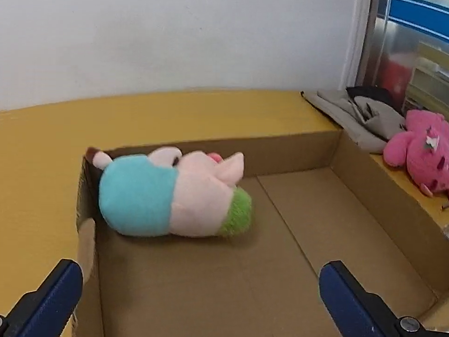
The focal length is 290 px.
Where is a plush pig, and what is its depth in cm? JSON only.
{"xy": [149, 196], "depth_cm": 28.6}
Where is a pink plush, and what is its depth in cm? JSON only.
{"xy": [424, 149], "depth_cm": 44.6}
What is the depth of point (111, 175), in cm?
29.9
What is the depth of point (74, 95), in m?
0.738
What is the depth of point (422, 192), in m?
0.470
